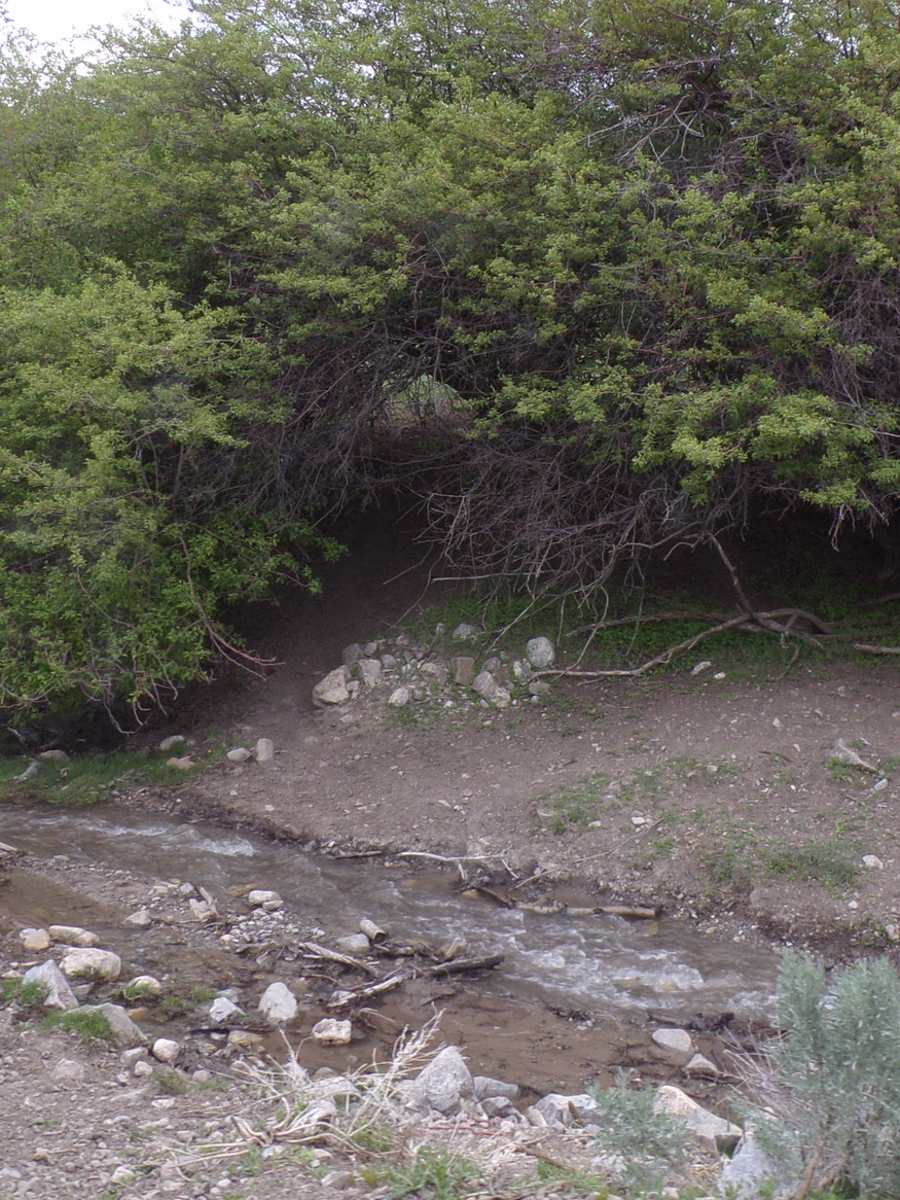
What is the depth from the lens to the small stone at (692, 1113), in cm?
503.9
